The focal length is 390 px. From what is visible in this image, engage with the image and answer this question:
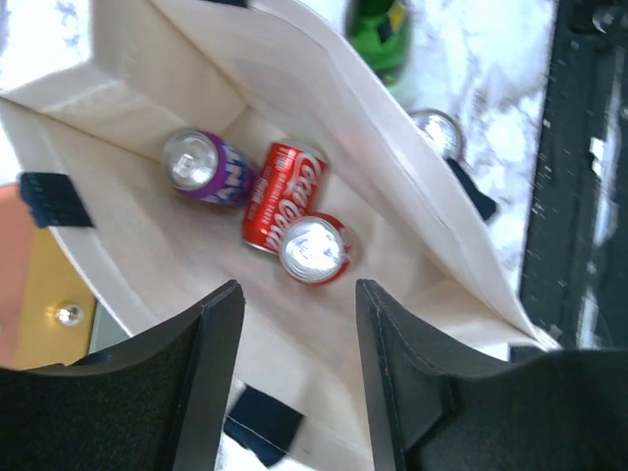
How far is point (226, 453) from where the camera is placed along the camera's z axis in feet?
1.484

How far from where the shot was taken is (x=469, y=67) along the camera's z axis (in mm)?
418

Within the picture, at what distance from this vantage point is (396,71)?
16.00 inches

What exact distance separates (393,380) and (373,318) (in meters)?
0.027

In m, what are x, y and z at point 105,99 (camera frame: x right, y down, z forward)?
(-0.144, -0.096, 0.258)

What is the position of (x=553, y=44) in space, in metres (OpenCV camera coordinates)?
(0.250, -0.208, 0.403)

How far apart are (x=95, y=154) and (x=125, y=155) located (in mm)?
39

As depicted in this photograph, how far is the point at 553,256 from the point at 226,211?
35.6 centimetres

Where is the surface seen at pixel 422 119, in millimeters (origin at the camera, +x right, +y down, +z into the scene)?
(87, -100, 317)

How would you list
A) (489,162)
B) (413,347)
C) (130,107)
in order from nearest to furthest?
1. (413,347)
2. (130,107)
3. (489,162)

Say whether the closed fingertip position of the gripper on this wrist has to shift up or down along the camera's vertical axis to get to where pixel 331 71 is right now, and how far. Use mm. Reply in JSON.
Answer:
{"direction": "up", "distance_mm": 119}

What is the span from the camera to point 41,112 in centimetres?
24.3

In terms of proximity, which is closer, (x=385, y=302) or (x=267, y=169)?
(x=385, y=302)

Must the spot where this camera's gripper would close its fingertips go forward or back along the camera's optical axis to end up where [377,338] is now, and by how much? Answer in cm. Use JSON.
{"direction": "back", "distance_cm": 4.9}

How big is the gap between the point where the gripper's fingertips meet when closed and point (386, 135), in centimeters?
10.9

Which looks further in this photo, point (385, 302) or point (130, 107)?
point (130, 107)

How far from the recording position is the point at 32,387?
0.138ft

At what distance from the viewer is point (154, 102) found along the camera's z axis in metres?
0.292

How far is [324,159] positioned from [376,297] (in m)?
0.303

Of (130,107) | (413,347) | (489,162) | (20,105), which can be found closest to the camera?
(413,347)

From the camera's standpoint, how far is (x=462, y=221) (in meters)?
0.198

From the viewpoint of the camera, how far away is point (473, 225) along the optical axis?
0.193 m

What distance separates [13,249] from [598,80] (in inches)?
22.10

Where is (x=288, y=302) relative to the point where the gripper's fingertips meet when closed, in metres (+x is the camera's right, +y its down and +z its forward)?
(-0.021, 0.042, 0.227)

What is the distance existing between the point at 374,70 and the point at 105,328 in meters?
0.384

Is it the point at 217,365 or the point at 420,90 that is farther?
the point at 420,90

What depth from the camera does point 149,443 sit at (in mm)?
66
